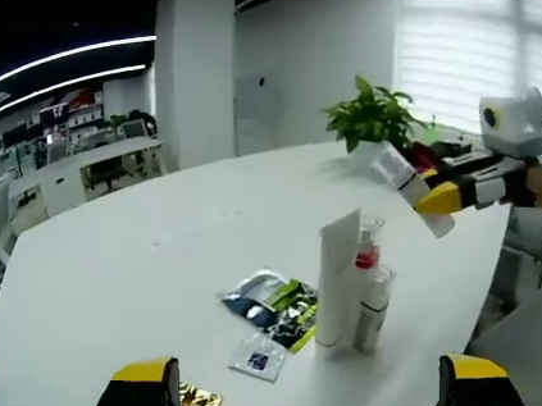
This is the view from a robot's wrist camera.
Relative to the camera, the standing white tube at (335,284) sits at a depth of 23.9 cm.
From the white table at (145,263) to the standing white tube at (335,284) it is 42.1 cm.
By my estimate, the white table at (145,263) is 50.9 cm from the camera.
Measured from the camera, the point at (291,13) is 265.4 cm away.
The picture puts the point at (265,18) at a depth of 293.5 cm.
The picture puts the point at (288,296) at a depth of 40.1 cm.
For the point at (355,223) versus the point at (139,220), the deeper object is the point at (139,220).
